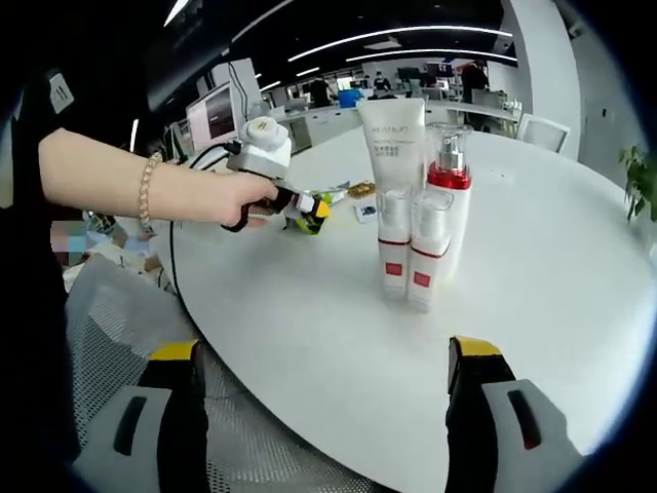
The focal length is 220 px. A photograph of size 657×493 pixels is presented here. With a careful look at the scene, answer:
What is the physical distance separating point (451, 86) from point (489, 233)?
5008mm

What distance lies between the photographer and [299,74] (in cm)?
412.3

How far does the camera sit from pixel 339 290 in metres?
0.250

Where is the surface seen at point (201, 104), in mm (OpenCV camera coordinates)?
(-495, -574, 627)

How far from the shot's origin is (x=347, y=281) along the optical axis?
0.843 feet

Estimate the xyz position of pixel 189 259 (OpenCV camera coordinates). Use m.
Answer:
(-0.280, 0.025, 0.386)

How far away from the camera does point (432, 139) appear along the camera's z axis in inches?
5.65

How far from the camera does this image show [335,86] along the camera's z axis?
4304 mm

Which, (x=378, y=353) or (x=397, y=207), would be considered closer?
(x=397, y=207)

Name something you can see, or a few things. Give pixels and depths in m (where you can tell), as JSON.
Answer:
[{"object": "mesh chair", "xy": [118, 308]}, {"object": "red collar", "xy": [450, 181], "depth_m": 0.144}, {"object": "tall white tube", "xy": [392, 139], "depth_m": 0.164}]

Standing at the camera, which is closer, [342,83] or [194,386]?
[194,386]

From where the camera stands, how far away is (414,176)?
0.173m

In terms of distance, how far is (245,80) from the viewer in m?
3.091

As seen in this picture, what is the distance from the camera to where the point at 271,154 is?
0.246 m

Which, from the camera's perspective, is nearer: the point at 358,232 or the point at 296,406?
the point at 296,406

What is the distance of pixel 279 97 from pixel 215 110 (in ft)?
16.399

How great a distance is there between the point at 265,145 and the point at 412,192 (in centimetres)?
18.1

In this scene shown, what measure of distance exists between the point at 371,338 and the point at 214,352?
0.189 meters
